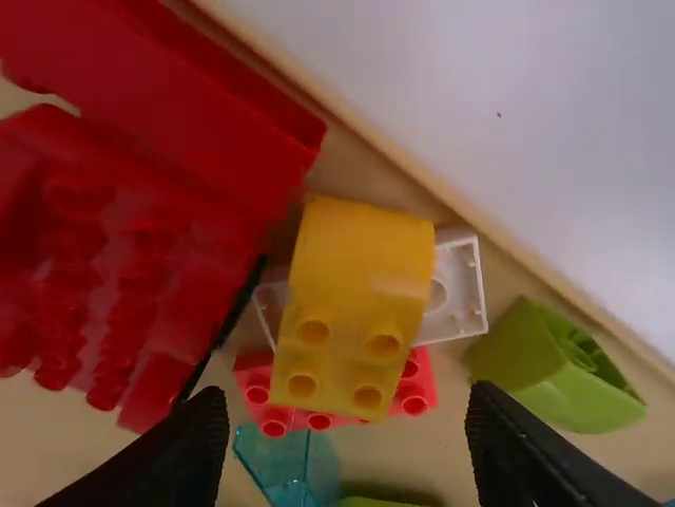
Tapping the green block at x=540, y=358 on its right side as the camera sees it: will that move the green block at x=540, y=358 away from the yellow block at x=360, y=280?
No.

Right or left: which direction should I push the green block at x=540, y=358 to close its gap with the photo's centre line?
Left.

